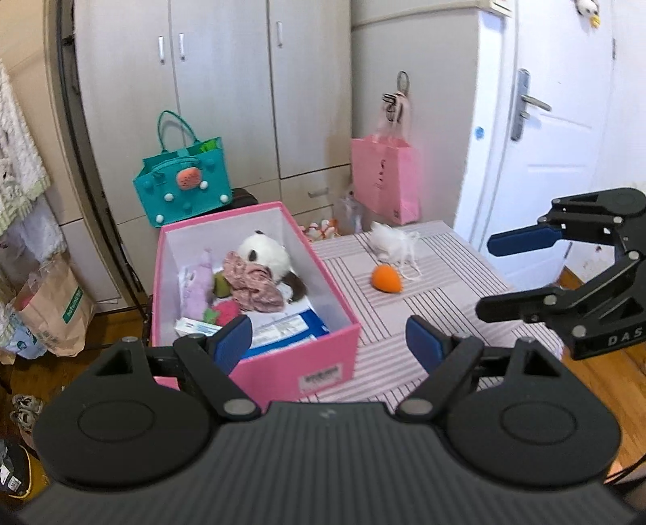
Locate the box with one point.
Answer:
[282, 370]

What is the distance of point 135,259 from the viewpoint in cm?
108.5

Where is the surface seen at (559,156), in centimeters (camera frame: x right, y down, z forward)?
(87.5, -35.0, 84.0)

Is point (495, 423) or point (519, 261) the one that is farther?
point (519, 261)

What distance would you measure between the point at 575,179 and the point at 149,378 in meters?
1.464

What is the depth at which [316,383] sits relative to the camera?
12.26 inches

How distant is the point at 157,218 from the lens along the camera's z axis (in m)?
0.873

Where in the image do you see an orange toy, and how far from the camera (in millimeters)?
(387, 278), 464 millimeters

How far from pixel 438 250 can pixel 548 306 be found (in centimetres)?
46.8

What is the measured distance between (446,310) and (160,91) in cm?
106.0

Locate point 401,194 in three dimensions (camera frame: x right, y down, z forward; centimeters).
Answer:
(24.1, -17.6, 94.1)

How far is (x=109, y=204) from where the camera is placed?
918mm

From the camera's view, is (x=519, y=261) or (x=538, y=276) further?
(x=538, y=276)

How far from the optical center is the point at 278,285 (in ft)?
1.602

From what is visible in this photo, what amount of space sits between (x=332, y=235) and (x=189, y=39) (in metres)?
1.018

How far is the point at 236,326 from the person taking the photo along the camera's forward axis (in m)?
0.131

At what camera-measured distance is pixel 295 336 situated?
1.263 ft

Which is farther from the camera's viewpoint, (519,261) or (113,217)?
(519,261)

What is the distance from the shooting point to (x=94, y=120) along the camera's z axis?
0.739 m

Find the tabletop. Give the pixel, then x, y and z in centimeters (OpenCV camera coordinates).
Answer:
[436,282], at (19.0, 5.8, 49.5)
